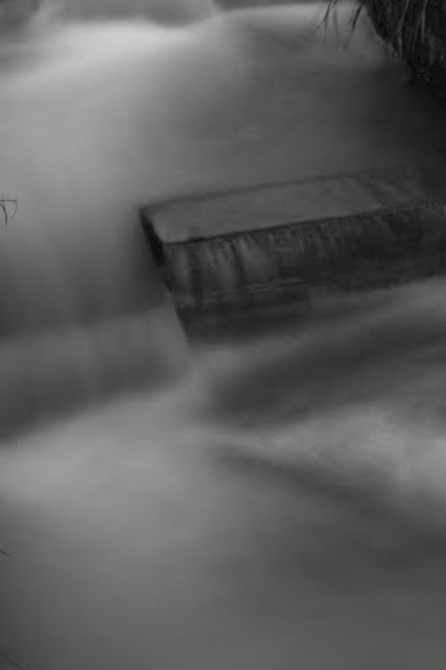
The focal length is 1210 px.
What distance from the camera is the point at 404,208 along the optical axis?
3332mm

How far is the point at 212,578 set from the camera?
2519 mm

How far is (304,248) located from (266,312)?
0.20m

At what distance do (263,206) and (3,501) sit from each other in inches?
43.8

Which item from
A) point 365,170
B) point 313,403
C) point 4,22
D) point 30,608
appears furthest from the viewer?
point 4,22

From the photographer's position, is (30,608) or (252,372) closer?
(30,608)

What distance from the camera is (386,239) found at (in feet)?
10.8

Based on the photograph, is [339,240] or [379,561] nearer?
[379,561]

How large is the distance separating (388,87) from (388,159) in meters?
0.51

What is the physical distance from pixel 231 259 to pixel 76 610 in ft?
3.52

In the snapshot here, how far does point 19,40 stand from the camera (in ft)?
13.9

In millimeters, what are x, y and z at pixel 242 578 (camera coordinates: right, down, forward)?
(40, 490, 2517)

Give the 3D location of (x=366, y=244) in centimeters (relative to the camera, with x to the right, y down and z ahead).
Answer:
(39, -25, 328)

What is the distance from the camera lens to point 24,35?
427cm

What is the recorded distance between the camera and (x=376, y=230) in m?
3.29

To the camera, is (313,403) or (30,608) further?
(313,403)

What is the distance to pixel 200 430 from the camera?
9.57 feet

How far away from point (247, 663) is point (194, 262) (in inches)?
45.1

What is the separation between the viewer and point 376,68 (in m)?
4.18

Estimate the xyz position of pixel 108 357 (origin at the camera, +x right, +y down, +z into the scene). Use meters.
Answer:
(-0.29, 0.06, 3.10)

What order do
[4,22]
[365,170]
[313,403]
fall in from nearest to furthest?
1. [313,403]
2. [365,170]
3. [4,22]

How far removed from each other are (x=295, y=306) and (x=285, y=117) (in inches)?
34.6

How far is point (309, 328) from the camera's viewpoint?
324cm
